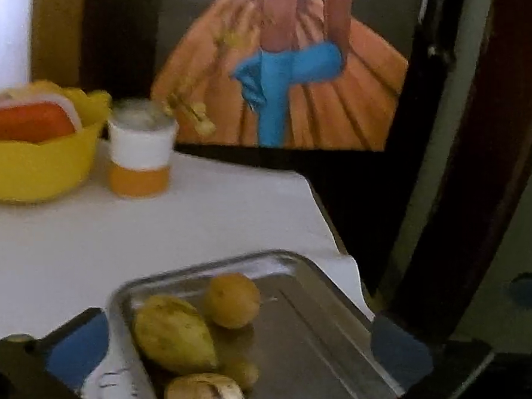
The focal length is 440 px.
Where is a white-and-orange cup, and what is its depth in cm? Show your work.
Location: (141, 157)
Edge pixels: (141, 197), (142, 99)
Span in pixels = √((142 - 141)² + (197 - 99)²) = 98 px
Real span ≈ 12.1 cm
Distance from the camera = focal length × real span / span in pixels = 440 × 12.1 / 98 = 54.3 cm
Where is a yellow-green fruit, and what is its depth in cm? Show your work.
Location: (174, 333)
Edge pixels: (136, 345), (209, 326)
Span in pixels = √((209 - 136)² + (345 - 326)²) = 75 px
Real span ≈ 5.7 cm
Distance from the camera = focal length × real span / span in pixels = 440 × 5.7 / 75 = 33.4 cm
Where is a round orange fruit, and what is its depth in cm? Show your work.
Location: (234, 300)
Edge pixels: (204, 291), (259, 311)
Span in pixels = √((259 - 204)² + (311 - 291)²) = 59 px
Real span ≈ 4.9 cm
Distance from the camera = focal length × real span / span in pixels = 440 × 4.9 / 59 = 36.5 cm
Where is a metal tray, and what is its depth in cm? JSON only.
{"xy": [314, 330], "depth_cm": 38.1}
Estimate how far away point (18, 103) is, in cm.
46.5
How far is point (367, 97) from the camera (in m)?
1.00
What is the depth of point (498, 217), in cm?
83.5
